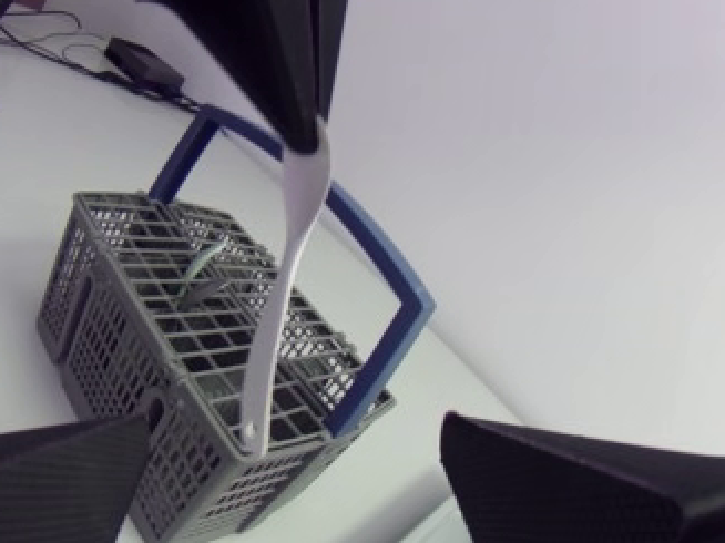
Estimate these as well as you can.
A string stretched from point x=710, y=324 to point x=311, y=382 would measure 64.8 cm.
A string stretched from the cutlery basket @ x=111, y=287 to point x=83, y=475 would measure 22.4 cm.
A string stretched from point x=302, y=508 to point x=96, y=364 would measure 19.1 cm.
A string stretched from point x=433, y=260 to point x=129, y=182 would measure 49.8 cm.
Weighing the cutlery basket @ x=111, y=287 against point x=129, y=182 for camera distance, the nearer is the cutlery basket @ x=111, y=287.
